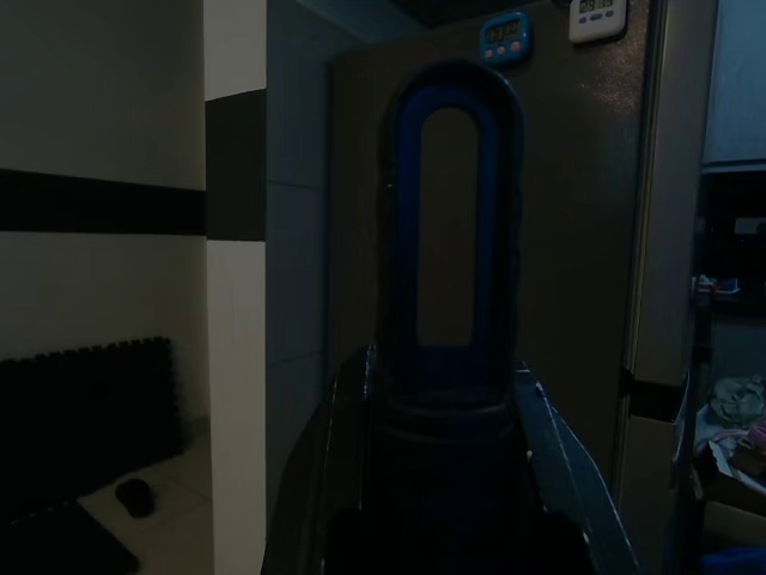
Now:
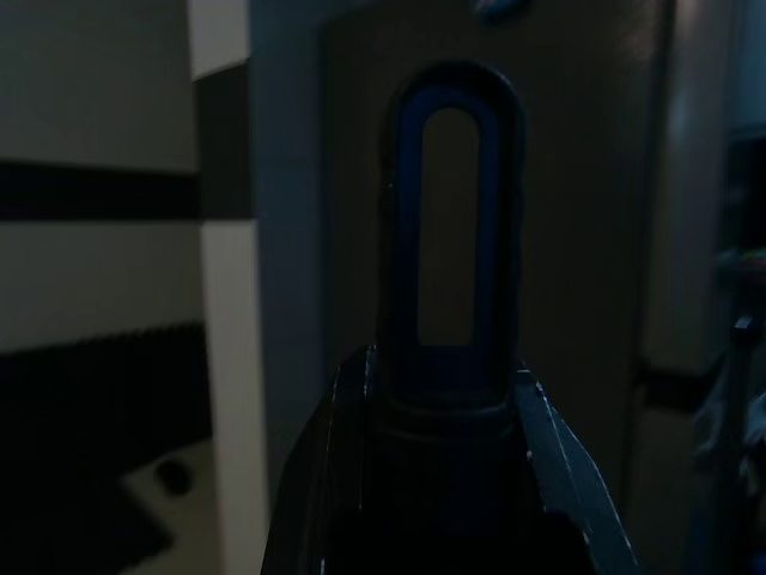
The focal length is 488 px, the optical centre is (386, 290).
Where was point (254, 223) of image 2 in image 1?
[263, 242]
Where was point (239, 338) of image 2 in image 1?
[242, 352]
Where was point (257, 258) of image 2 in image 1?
[265, 274]
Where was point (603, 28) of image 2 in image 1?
[598, 84]
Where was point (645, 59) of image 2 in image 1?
[634, 113]
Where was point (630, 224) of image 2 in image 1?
[619, 253]
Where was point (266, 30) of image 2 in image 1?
[281, 61]
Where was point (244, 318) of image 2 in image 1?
[249, 332]
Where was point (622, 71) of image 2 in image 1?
[614, 122]
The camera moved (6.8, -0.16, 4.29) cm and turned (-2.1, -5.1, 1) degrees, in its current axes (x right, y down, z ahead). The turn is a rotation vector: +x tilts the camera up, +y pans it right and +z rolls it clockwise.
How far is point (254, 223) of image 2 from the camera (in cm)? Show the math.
In image 1: (263, 242)
Lens distortion: small
Without the rotation = (263, 242) rotated by (2.1, 5.1, -1) degrees = (307, 227)
Shift in x = 307 − 254 = 53 px
Pixels from centre = 307 − 386 = -79 px
Depth = (focal length × move right − pixels from centre × move ahead) ÷ shift = (488 × 6.8 − (-79) × 4.29) ÷ 53 = (3318.4 − (-338.91)) ÷ 53 = 3657.31 ÷ 53 = 69.0 cm
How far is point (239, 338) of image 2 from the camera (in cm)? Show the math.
In image 1: (242, 352)
Lens distortion: small
Without the rotation = (242, 352) rotated by (2.1, 5.1, -1) degrees = (290, 335)
Shift in x = 290 − 239 = 51 px
Pixels from centre = 290 − 386 = -96 px
Depth = (focal length × move right − pixels from centre × move ahead) ÷ shift = (488 × 6.8 − (-96) × 4.29) ÷ 51 = (3318.4 − (-411.84)) ÷ 51 = 3730.24 ÷ 51 = 73.1 cm
